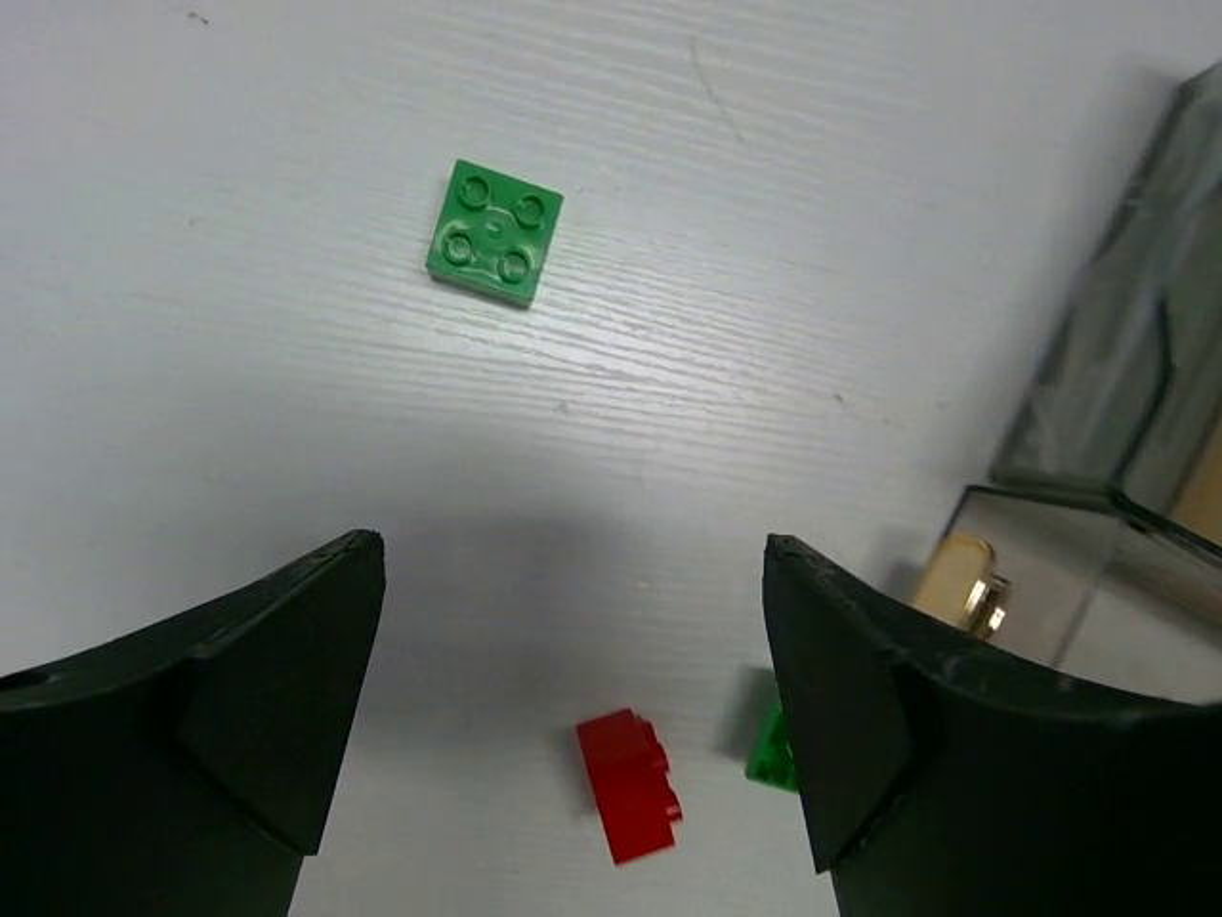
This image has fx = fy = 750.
Exceeds 10mm in width: the green lego at pixel column 499, row 218? Return a boolean. -> True
What distance is the green lego at pixel column 499, row 218 from the camera at (millimetres)? -> Around 209mm
